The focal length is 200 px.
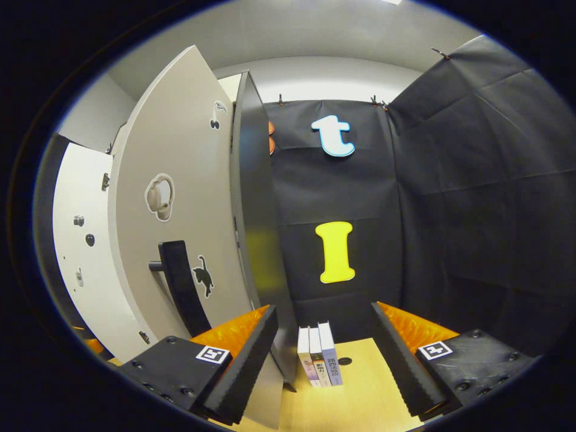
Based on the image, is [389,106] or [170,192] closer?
[170,192]

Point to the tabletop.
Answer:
(355, 396)

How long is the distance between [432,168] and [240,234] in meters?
0.755

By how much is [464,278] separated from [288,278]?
70.1cm

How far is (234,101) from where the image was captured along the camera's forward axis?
14.49 inches

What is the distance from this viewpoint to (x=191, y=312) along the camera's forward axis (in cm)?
12.9

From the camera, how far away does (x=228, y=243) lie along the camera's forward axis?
32.0 cm

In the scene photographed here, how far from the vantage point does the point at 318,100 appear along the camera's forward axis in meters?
0.902

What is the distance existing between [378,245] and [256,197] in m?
0.650

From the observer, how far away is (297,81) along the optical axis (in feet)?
3.151

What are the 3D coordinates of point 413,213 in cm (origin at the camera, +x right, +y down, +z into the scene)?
(56.9, -1.4, 73.6)

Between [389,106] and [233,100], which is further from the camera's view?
[389,106]

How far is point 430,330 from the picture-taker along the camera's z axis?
0.067 meters

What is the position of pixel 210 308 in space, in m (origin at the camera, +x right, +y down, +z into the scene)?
(-0.108, 0.136, 0.212)

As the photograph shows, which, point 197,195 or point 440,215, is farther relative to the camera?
point 440,215

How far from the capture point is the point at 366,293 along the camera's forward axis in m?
0.787

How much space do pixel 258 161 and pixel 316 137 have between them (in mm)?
465

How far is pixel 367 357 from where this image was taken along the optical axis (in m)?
0.483
